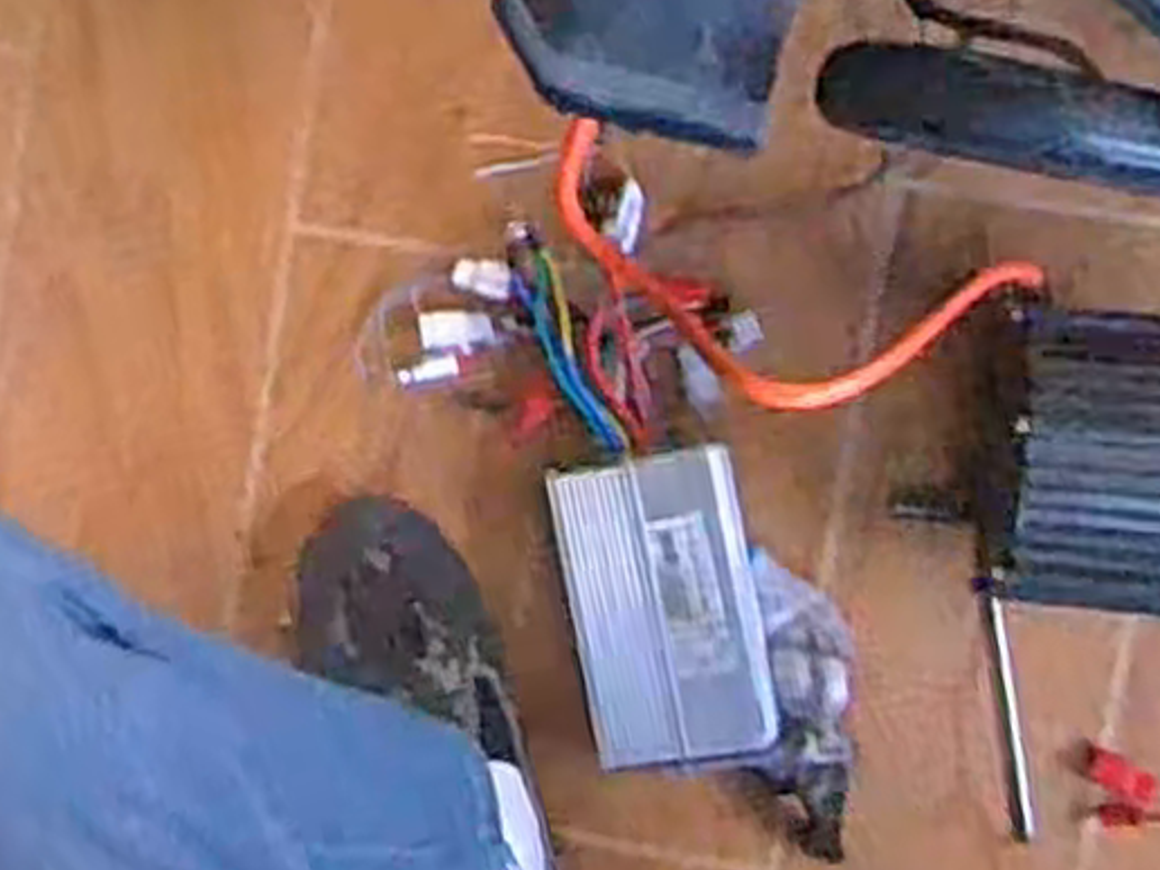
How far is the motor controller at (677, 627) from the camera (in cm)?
81.8
